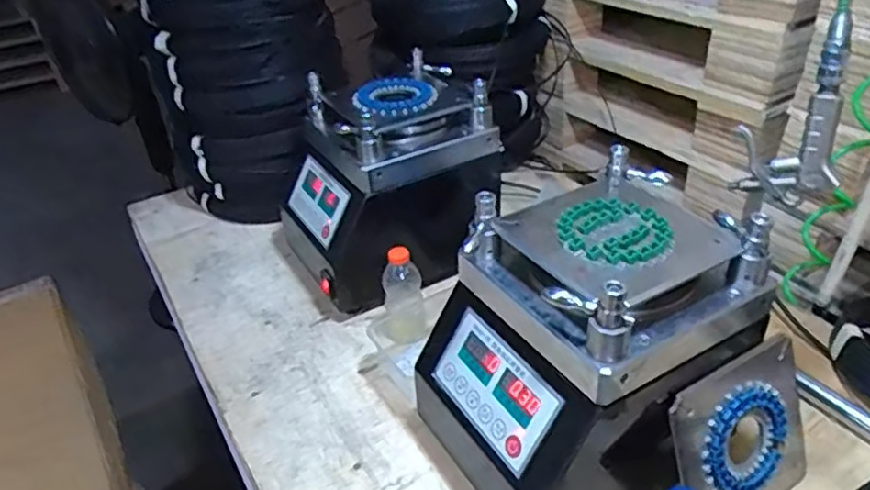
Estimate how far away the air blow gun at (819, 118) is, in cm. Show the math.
Edge pixels: (839, 0), (823, 192)
Real size ≈ 17.9 cm
Apparent size = √((839 − 823)² + (192 − 0)²) = 193 px
Focal length ≈ 650 px
Depth = focal length × real size ÷ apparent size = 650 × 17.9 ÷ 193 = 60.3 cm
